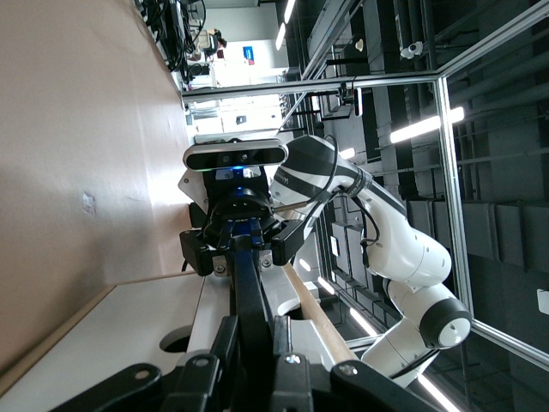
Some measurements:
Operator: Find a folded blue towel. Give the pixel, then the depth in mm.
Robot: I don't see the folded blue towel anywhere in the frame.
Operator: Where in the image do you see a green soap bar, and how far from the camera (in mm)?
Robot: I can't spot any green soap bar.
Operator: farther from camera: the spot at column 171, row 88 than the spot at column 487, row 335? Yes or no?
Robot: No.
